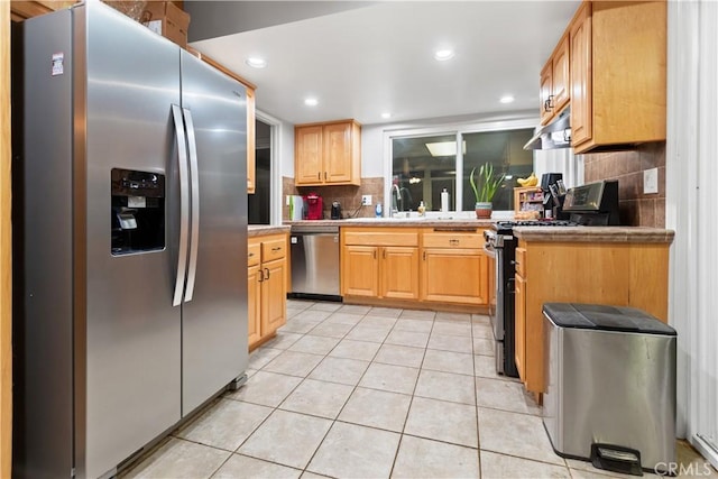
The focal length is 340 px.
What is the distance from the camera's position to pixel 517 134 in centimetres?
386

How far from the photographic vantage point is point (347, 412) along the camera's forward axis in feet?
5.42

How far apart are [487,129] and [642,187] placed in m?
2.32

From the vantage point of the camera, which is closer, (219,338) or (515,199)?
(219,338)

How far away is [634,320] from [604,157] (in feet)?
4.65

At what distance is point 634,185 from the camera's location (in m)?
1.91

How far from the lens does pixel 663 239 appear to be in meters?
1.51

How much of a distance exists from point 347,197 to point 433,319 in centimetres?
198

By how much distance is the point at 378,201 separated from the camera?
171 inches

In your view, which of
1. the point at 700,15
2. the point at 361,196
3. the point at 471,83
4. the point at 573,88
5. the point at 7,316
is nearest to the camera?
the point at 7,316

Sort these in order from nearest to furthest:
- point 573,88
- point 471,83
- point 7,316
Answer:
1. point 7,316
2. point 573,88
3. point 471,83

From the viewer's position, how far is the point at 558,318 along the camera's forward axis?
53.7 inches

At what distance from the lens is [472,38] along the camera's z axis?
2.30 meters

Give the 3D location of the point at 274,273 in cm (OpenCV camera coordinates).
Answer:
(-62, 25, 252)

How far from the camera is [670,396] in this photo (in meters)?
1.24

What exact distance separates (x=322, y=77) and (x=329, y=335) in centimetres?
215

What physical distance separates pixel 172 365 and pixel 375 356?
1297 mm

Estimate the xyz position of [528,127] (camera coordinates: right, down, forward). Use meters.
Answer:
(1.88, -1.24, 3.79)

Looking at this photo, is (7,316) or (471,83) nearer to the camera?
(7,316)

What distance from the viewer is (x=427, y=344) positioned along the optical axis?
8.27 feet

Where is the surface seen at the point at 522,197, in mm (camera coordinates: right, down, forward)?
(1500, -381, 3160)

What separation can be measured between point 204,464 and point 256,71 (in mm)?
2707

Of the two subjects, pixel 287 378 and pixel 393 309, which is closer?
pixel 287 378
